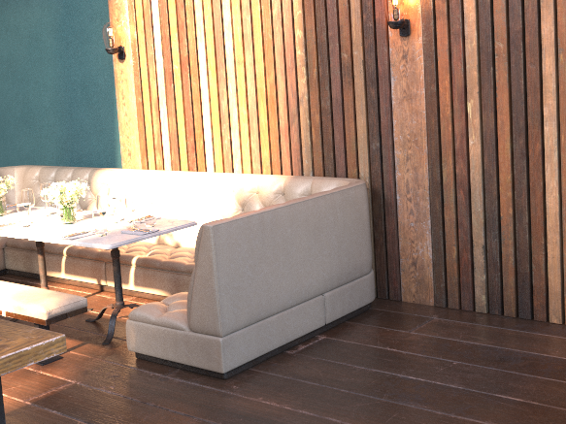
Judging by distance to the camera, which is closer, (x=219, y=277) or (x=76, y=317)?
(x=219, y=277)

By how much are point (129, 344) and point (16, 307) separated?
27.5 inches

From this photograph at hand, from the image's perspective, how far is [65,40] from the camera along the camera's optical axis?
7742 mm

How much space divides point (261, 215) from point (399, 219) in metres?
1.37

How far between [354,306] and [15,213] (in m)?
2.70

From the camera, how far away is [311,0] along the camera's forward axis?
234 inches

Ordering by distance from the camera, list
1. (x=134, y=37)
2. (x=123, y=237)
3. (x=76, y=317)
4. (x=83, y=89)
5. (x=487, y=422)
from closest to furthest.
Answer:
(x=487, y=422), (x=123, y=237), (x=76, y=317), (x=134, y=37), (x=83, y=89)

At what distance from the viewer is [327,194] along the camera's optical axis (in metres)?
5.32

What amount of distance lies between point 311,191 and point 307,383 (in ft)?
5.82

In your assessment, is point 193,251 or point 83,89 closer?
point 193,251

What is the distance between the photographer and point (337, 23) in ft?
19.2

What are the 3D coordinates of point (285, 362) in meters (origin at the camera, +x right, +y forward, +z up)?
(0.01, 4.90, -0.85)

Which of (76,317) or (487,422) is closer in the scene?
(487,422)

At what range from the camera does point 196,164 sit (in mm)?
6915

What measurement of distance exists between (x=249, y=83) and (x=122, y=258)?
163 cm

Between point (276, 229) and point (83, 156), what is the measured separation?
350cm

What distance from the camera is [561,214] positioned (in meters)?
5.18

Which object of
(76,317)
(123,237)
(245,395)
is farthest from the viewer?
(76,317)

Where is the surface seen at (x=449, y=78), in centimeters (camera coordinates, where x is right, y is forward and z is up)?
(105, 542, 85)

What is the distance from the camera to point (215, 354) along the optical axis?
463cm

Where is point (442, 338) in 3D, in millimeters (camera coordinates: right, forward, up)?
(939, 5164, -743)

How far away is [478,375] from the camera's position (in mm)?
4540

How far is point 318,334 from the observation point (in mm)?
5345
